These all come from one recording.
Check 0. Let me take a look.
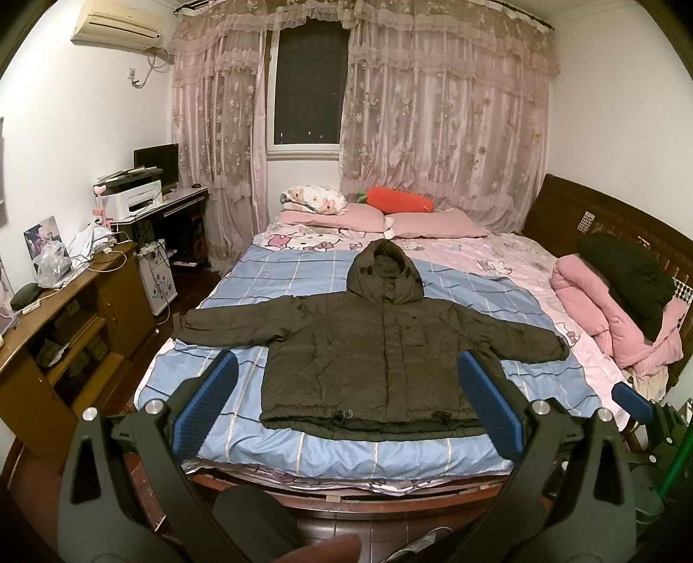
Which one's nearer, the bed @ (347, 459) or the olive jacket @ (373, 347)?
bed
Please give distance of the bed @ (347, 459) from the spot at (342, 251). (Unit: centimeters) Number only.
97.7
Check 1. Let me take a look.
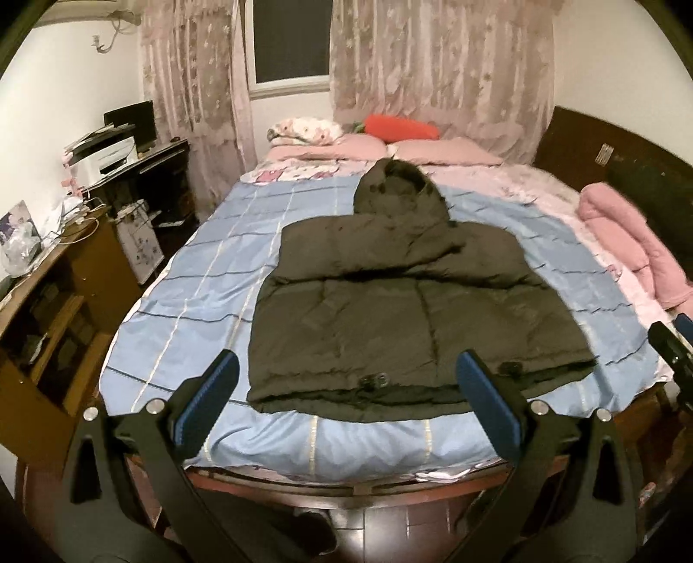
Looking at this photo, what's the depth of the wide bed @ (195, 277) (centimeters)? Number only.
56.3
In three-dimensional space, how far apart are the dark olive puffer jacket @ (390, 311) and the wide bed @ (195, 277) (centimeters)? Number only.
45.5
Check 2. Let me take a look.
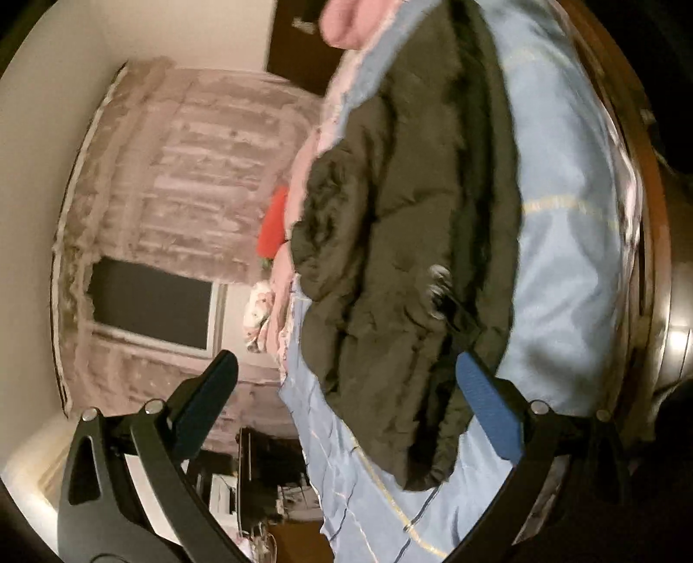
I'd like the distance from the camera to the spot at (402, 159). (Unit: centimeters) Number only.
29.3
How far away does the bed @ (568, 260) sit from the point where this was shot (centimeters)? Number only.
12.1
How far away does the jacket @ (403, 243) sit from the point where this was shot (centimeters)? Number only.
26.3
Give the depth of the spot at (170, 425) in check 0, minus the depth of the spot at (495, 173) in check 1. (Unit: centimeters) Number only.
-115.8
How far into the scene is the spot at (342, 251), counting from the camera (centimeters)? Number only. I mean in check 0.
128.3
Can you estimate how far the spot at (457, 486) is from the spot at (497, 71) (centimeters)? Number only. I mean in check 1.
214.1
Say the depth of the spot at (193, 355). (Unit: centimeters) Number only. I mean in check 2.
165.3
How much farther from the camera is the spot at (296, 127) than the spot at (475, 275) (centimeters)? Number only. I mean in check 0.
62.8
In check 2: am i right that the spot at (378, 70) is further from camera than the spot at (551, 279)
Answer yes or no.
yes
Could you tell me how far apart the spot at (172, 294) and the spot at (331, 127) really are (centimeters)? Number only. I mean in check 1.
116.9
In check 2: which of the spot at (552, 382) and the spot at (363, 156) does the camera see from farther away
spot at (363, 156)
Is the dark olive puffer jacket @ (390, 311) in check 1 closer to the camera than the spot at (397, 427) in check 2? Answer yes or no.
no
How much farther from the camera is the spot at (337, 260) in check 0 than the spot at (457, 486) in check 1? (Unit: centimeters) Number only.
82.5
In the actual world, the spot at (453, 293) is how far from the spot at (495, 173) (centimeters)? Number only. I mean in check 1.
113.1
